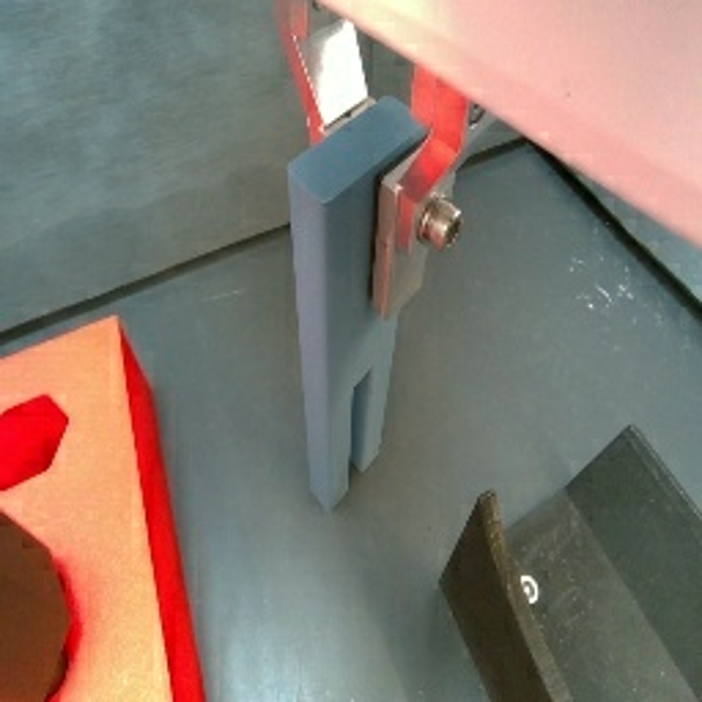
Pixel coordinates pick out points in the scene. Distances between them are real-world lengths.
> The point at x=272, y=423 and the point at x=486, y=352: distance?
137 mm
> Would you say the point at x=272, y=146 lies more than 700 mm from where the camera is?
no
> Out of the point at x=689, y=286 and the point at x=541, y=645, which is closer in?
the point at x=541, y=645
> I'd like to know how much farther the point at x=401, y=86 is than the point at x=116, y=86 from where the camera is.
62 mm
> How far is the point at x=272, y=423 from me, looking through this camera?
249 mm
